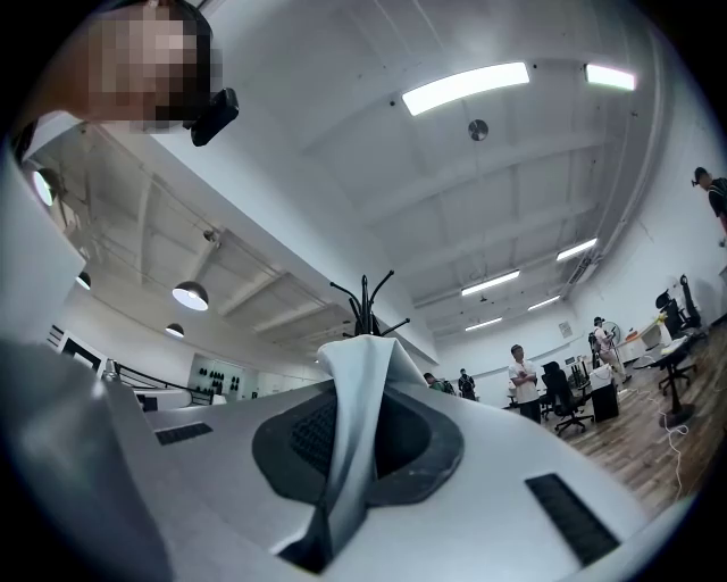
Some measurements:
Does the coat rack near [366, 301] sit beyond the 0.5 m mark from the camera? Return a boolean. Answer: true
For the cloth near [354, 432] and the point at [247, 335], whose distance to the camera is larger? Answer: point at [247, 335]
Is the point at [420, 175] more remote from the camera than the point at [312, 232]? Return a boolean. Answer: true
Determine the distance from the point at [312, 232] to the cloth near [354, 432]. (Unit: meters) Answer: 1.68
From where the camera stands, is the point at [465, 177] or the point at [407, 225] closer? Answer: point at [465, 177]
